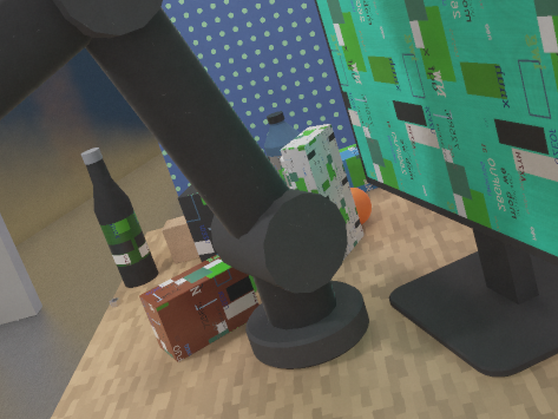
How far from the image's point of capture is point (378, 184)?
970 mm

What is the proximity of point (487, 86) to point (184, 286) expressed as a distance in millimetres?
441

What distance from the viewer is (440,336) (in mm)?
759

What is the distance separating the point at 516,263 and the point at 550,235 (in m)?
0.115

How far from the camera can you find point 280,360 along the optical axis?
79.6cm

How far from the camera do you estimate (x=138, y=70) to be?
0.664m

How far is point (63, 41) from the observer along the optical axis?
61.9 cm

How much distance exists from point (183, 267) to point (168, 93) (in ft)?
1.765

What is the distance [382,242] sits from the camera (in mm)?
1033

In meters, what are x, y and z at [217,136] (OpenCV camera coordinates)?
(-0.061, -0.073, 0.708)

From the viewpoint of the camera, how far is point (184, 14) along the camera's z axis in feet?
5.218

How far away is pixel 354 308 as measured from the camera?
81.1 centimetres

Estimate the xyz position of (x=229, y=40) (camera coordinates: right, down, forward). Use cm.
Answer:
(-11.2, -38.1, 160.9)

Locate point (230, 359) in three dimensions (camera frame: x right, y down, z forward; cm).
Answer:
(-5.8, 17.9, 85.8)

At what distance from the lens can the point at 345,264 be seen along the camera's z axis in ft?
3.288
